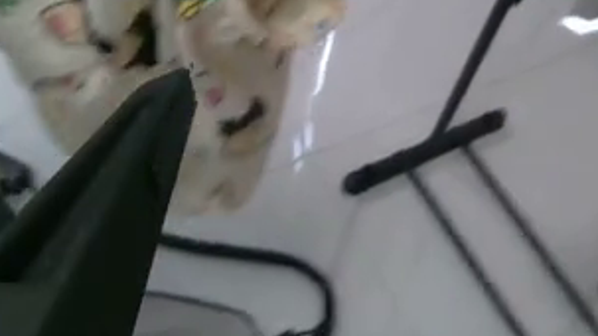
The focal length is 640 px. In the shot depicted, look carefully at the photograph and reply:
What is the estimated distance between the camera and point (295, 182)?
1263mm

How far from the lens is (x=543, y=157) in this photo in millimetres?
1355

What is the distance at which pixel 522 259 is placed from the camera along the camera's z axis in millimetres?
1231

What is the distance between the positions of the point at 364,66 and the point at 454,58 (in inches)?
8.84

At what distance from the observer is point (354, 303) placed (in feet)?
3.81

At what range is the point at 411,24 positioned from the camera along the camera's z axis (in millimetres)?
1491

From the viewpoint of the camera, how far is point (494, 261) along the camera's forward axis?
1.23m

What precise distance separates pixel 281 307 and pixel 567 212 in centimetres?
62.5

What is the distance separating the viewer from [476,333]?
3.785ft

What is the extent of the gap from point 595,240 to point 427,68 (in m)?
0.52

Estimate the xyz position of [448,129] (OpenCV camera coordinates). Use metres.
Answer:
(0.319, -0.081, 1.321)

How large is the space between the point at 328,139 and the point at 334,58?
0.21m

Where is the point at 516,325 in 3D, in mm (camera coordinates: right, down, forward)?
(403, 290, 1165)

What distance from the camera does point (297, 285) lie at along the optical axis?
116.9 centimetres

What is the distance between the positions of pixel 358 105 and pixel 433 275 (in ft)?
1.30

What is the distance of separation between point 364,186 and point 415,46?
1.328 feet

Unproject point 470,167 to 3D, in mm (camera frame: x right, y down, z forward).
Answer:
(365, -2, 1323)

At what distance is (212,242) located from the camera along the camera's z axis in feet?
3.91
